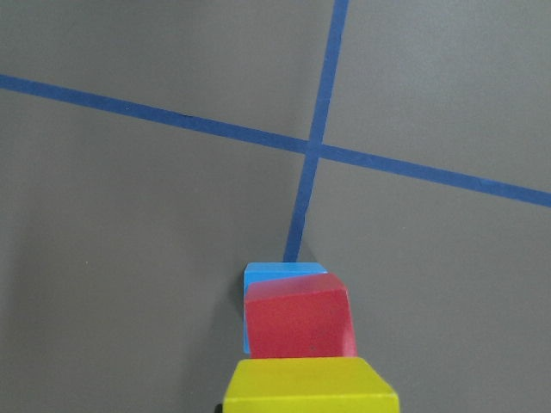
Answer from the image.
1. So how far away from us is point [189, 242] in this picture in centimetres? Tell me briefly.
Somewhere near 28.5 cm.
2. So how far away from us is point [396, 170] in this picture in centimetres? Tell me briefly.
Somewhere near 28.6 cm.
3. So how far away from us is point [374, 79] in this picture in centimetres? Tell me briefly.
Somewhere near 28.7 cm.
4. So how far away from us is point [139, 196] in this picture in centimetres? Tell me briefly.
Somewhere near 28.5 cm.
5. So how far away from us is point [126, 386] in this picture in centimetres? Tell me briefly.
Somewhere near 28.3 cm.
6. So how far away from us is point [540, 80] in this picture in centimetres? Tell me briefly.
Somewhere near 28.7 cm.
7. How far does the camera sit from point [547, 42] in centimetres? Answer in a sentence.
The camera is 28.8 cm from point [547, 42].
